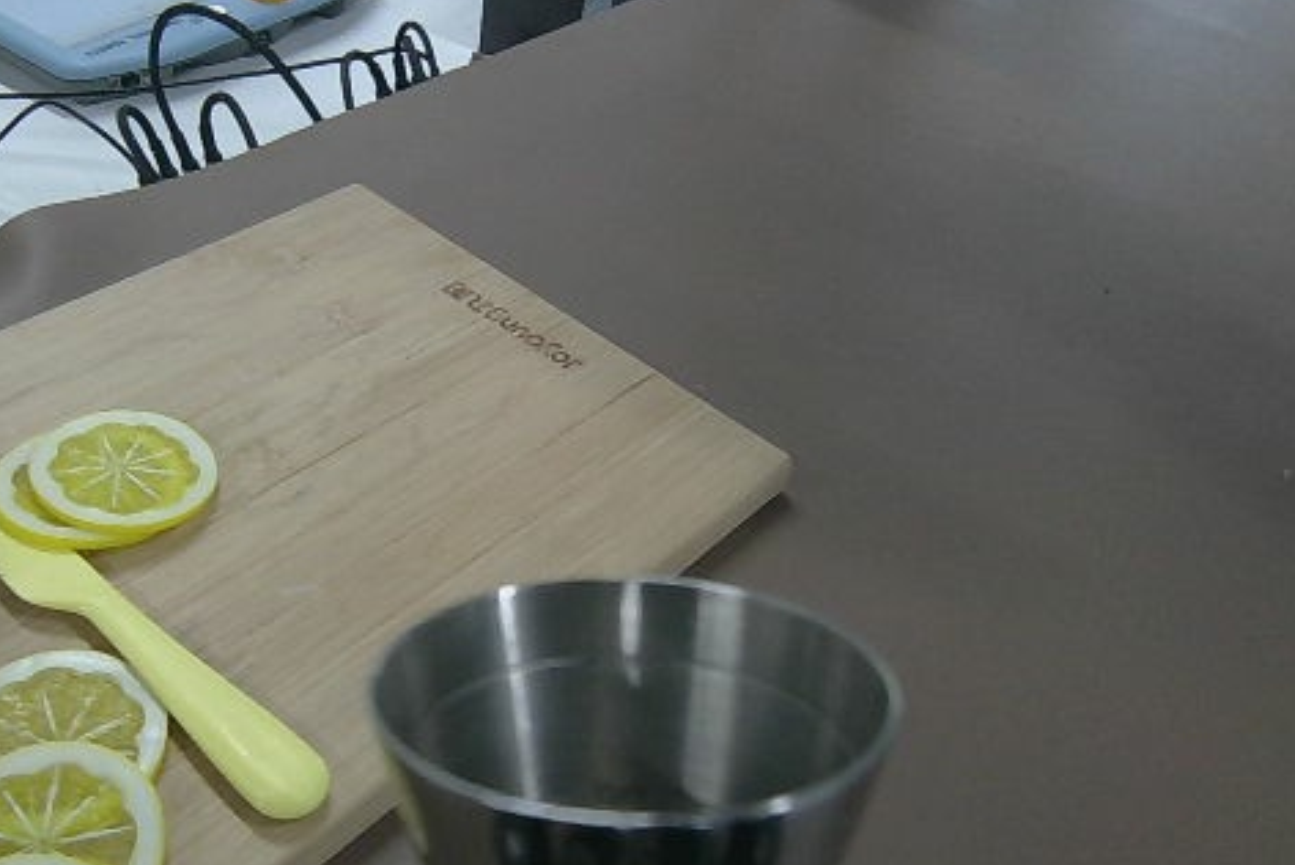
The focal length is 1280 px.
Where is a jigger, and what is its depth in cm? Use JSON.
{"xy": [635, 762], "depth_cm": 16.3}
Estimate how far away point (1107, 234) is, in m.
0.634
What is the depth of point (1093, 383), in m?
0.539
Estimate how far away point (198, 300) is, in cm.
49.2
